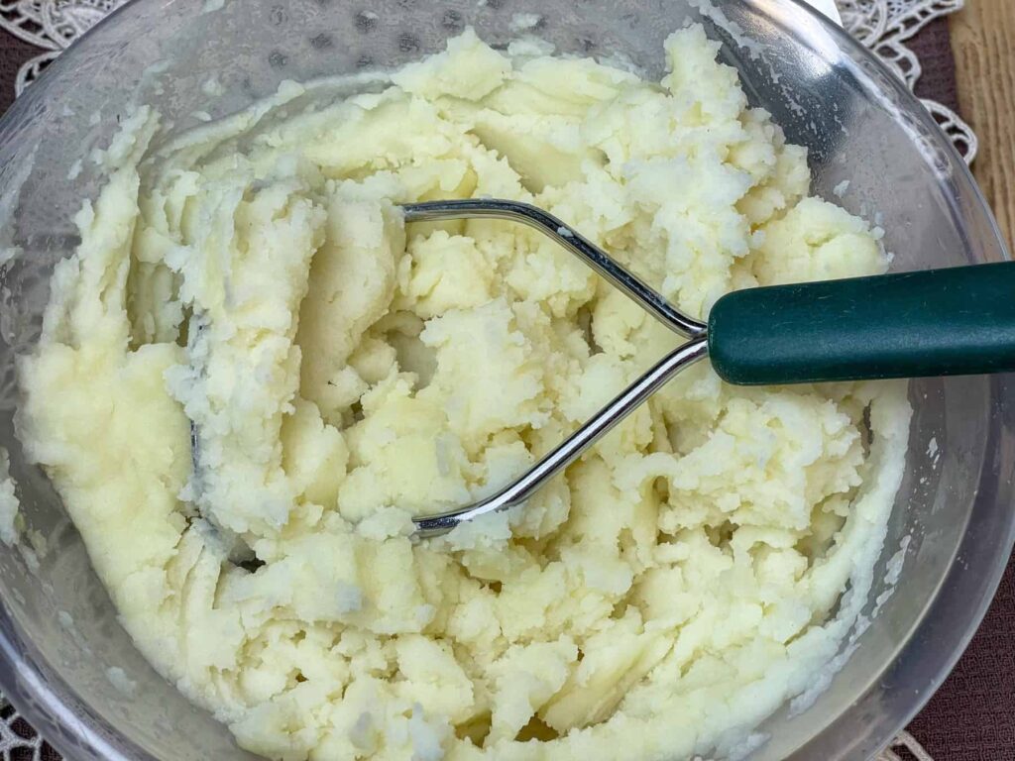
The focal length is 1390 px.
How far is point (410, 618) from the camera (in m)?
0.357
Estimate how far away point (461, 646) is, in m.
0.375
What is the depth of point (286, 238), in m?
0.359
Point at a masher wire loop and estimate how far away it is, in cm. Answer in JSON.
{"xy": [606, 412], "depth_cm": 36.0}
